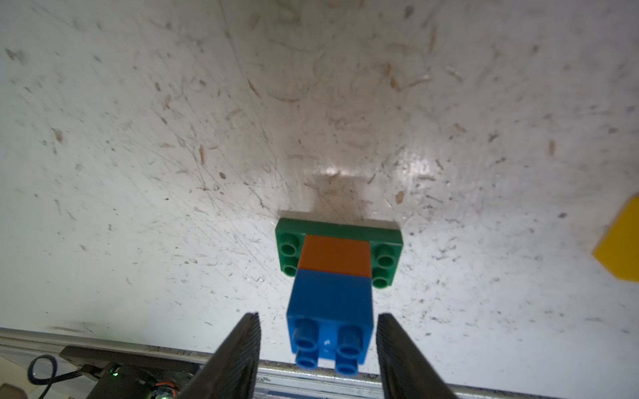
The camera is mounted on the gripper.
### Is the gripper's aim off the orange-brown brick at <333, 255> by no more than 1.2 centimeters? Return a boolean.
false

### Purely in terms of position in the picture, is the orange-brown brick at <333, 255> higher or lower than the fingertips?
higher

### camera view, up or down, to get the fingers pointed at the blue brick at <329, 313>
up

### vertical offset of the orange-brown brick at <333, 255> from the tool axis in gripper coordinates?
up 2.3 centimeters

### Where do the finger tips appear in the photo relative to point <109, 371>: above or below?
above

